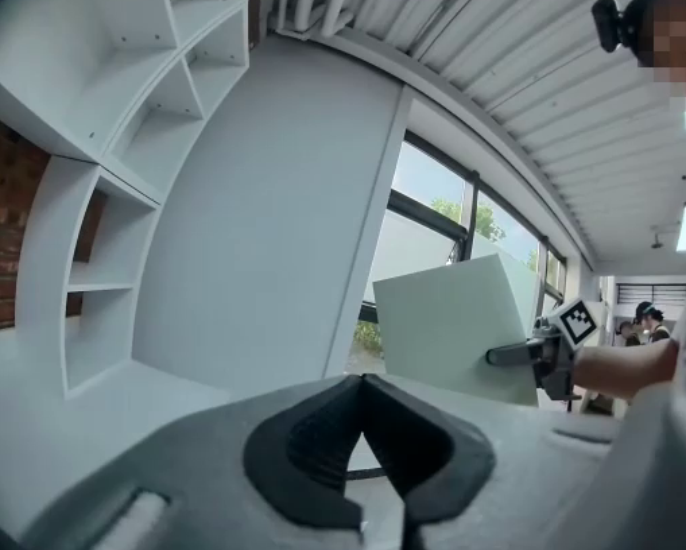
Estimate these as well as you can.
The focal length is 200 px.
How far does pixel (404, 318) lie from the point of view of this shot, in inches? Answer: 12.9 inches
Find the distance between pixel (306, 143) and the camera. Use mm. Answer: 971 millimetres
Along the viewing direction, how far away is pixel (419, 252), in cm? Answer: 156.1 centimetres
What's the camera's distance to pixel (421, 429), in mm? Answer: 62 millimetres
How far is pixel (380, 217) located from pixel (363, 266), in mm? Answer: 288 millimetres
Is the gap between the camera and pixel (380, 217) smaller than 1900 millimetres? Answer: yes
